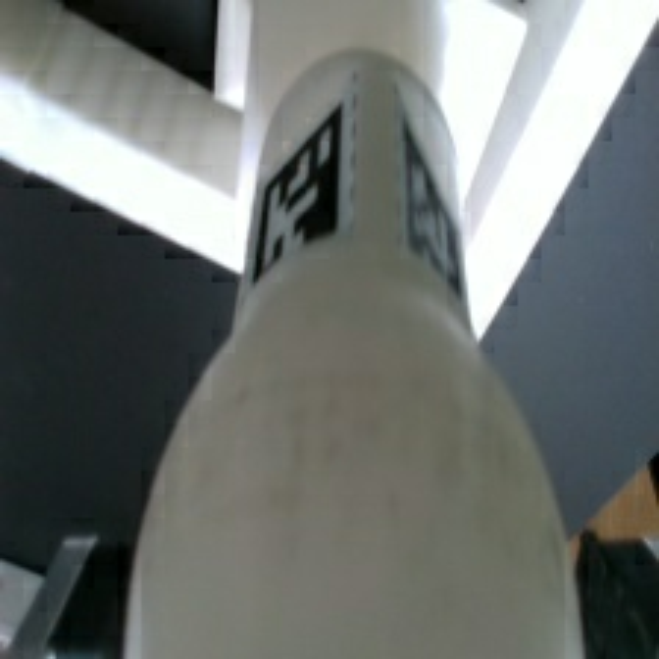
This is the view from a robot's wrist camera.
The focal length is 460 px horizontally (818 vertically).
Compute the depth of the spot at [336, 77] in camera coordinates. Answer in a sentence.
Its depth is about 0.091 m.
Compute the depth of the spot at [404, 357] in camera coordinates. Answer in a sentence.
Its depth is about 0.052 m.
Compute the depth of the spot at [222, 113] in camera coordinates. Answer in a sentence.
Its depth is about 0.177 m.
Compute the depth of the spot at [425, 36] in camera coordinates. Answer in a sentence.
Its depth is about 0.101 m.
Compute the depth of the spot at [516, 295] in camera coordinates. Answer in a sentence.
Its depth is about 0.221 m.
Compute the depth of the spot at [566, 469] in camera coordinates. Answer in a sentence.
Its depth is about 0.281 m.
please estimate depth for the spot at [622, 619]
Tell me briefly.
Looks like 0.072 m.
